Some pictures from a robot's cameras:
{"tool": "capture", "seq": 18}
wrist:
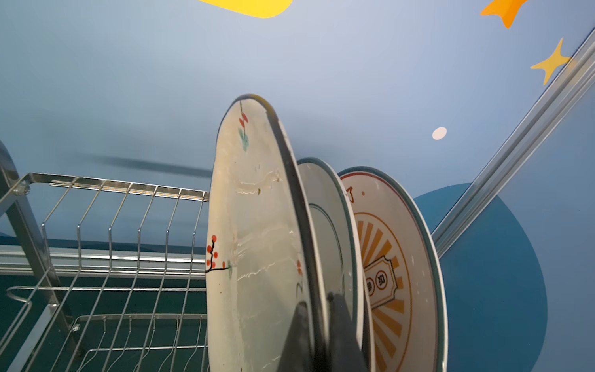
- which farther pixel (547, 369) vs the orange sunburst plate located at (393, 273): Pixel (547, 369).
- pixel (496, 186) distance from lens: 0.527m.
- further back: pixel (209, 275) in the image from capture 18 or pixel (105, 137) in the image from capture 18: Pixel (105, 137) in the image from capture 18.
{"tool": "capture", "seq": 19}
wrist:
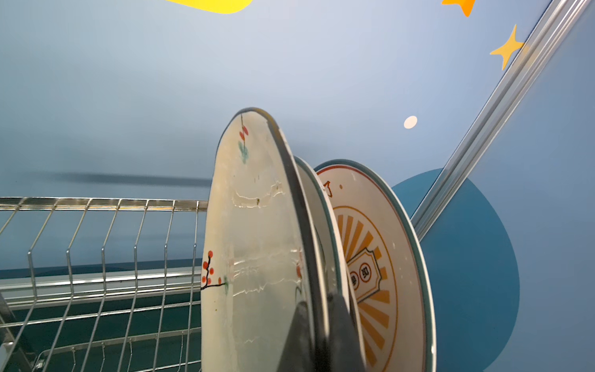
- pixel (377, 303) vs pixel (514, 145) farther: Pixel (514, 145).
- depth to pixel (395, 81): 0.411m.
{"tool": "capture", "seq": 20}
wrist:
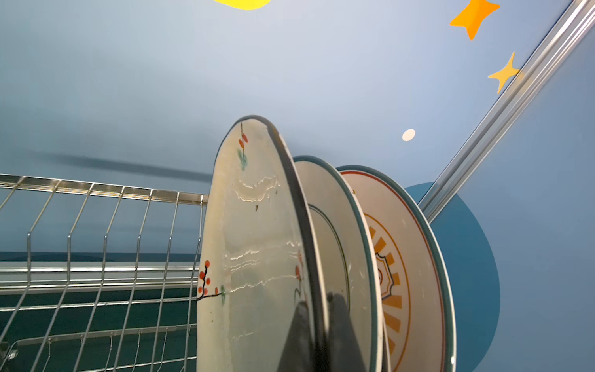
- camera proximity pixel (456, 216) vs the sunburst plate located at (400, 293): The sunburst plate located at (400, 293).
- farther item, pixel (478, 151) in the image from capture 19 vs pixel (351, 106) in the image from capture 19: Pixel (478, 151) in the image from capture 19.
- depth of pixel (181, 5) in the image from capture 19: 0.285m.
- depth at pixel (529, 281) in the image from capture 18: 0.468m.
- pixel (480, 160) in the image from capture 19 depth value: 0.534m.
